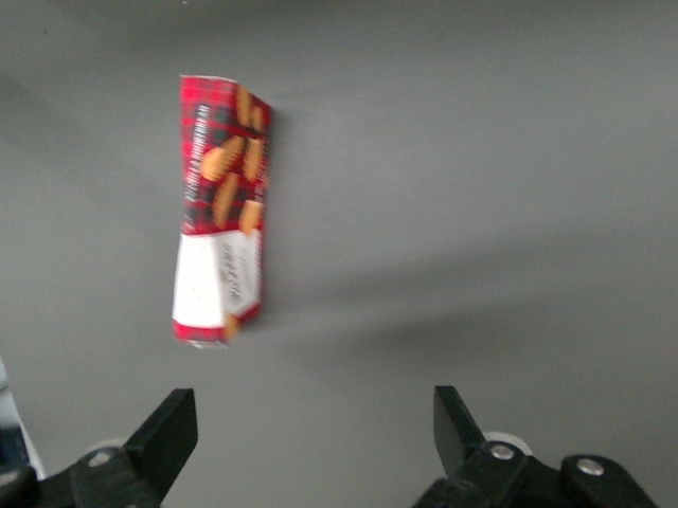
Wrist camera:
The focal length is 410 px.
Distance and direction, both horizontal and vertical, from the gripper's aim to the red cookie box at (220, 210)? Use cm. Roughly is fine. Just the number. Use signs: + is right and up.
[-9, 6]

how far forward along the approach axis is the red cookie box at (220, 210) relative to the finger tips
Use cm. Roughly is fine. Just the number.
19

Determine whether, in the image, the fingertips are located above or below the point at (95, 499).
above

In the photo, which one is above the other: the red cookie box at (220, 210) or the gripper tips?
the red cookie box at (220, 210)

